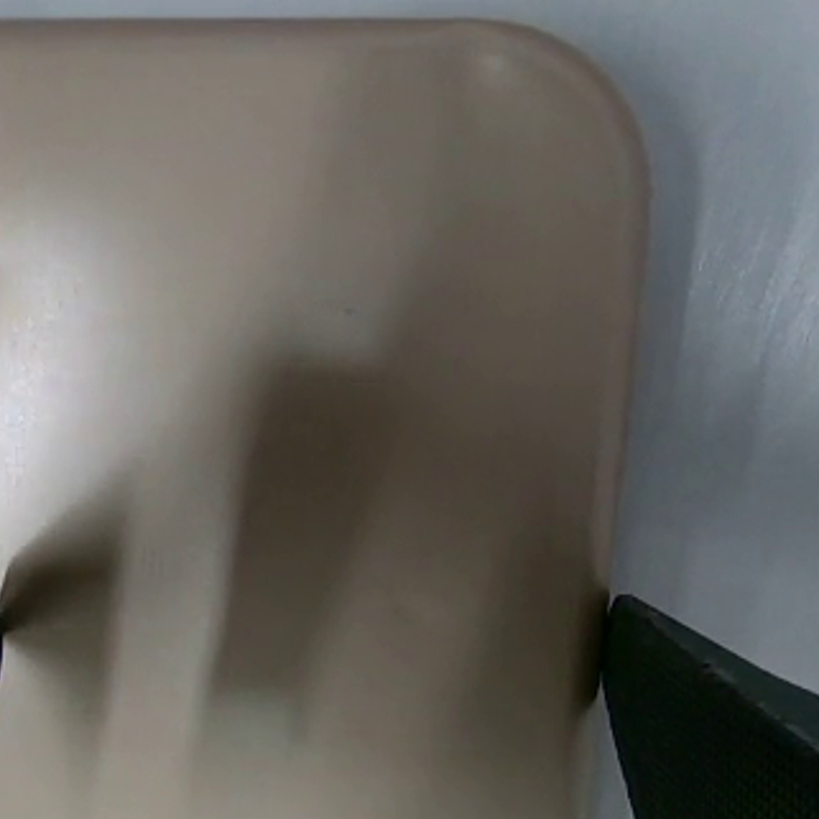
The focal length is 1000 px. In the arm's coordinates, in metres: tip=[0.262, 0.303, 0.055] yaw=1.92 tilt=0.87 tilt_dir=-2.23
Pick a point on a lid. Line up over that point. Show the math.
Lid: pixel (133, 404)
Going straight down, the gripper lands at: (296, 624)
Error right in the picture ≈ -0.016 m
Error up in the picture ≈ 0.032 m
Picture right, in the arm's axes = (cos(yaw), sin(yaw)) = (cos(1.92), sin(1.92)) = (-0.342, 0.940)
Picture up, in the arm's axes = (-sin(yaw), cos(yaw)) = (-0.940, -0.342)
Move = error right × picture right + error up × picture up = -0.016 × (-0.342, 0.940) + 0.032 × (-0.940, -0.342) = (-0.025, -0.026) m
New position = tip + move = (0.262, 0.303) + (-0.025, -0.026) = (0.237, 0.277) m
Distance to move = √((-0.025)² + (-0.026)²) = 0.036 m
Lined up already (within 0.02 m)? 0.036 ≥ 0.02, so no
